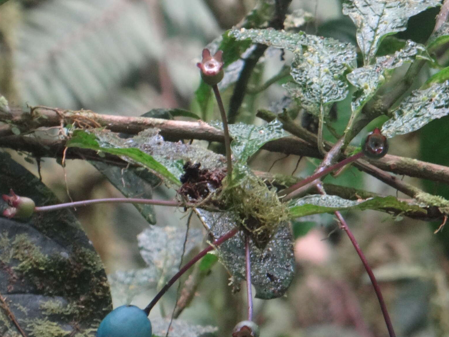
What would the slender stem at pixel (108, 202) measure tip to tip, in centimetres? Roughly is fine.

~4 cm

